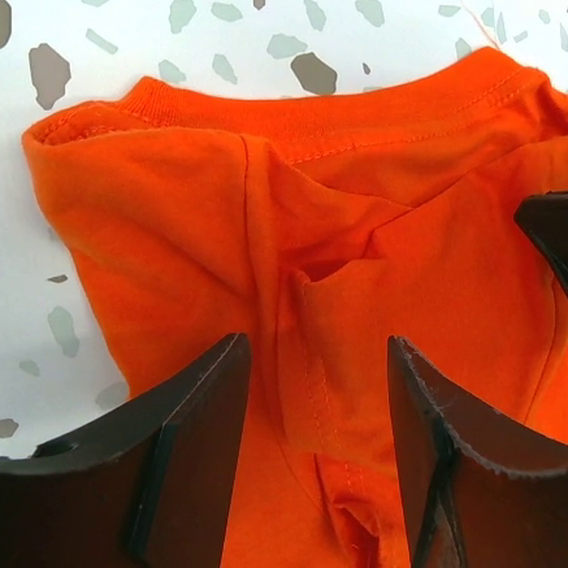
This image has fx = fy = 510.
How far from the tips of my gripper is the orange cloth at (320, 226) (cm)? Round it. Write numbers in words. Six centimetres.
